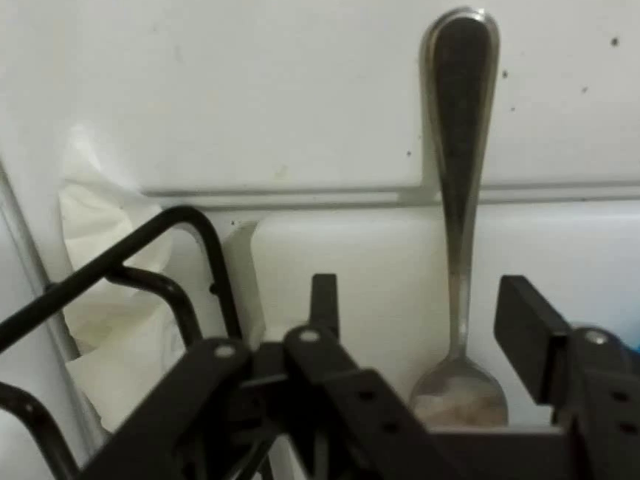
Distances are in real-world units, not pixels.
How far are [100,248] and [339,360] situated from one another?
5.31 inches

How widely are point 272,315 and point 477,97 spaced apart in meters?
0.117

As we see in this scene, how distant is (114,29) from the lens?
0.181 meters

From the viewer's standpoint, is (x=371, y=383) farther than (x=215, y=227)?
No

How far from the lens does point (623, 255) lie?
19.3 cm

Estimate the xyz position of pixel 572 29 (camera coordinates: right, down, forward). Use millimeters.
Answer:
(77, -64, 167)

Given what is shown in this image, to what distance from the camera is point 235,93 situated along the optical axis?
0.616 feet

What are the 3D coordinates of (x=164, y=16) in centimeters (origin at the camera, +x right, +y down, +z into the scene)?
(-5.1, -7.3, 17.8)

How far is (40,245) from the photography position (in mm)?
226

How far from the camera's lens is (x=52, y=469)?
0.140 m

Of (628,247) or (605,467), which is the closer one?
(605,467)

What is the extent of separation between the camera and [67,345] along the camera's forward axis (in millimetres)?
252

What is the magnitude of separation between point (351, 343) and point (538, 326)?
0.343 ft

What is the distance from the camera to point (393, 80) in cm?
18.0

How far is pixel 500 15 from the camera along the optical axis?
0.547 feet

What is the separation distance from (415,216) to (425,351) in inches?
2.49

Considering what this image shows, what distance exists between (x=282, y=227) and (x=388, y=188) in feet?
0.140

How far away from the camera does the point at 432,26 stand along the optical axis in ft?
0.559

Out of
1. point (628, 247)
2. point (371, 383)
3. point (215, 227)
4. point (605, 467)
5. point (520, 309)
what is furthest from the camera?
point (215, 227)

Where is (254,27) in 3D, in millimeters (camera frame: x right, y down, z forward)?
(-21, -69, 177)

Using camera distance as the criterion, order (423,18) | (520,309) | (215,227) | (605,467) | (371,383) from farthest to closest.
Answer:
(215,227) → (423,18) → (520,309) → (371,383) → (605,467)

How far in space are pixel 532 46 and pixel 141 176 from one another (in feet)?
0.473

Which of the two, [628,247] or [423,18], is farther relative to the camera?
[628,247]
